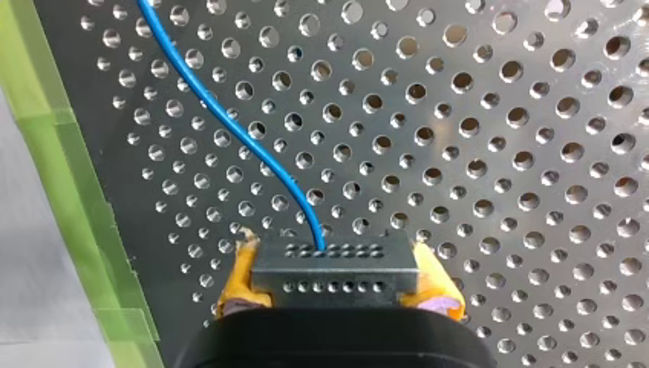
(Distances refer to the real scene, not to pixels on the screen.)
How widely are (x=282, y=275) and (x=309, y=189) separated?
0.131 m

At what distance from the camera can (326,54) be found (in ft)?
0.691

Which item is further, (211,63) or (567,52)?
(211,63)

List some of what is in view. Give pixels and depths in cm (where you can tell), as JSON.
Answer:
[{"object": "connector", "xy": [334, 270], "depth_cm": 10.8}, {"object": "blue cable", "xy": [230, 123]}]

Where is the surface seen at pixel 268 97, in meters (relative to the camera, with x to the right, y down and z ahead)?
(-0.028, -0.048, 0.224)

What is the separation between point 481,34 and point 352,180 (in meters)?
0.087

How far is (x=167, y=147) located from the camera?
24.7 cm

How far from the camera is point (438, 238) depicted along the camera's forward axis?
0.232m

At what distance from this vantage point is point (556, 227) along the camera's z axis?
0.217 m

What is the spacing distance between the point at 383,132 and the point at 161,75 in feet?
0.377

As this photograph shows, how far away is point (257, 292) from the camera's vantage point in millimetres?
110

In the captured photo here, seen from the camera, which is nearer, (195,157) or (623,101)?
(623,101)

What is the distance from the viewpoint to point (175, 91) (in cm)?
23.3

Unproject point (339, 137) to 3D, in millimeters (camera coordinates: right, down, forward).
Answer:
(6, -29, 224)

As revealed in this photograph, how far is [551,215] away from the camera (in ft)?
0.718

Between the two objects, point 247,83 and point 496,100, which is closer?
point 496,100

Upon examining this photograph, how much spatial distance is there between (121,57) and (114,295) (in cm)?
15.0

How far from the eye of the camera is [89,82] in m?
0.242
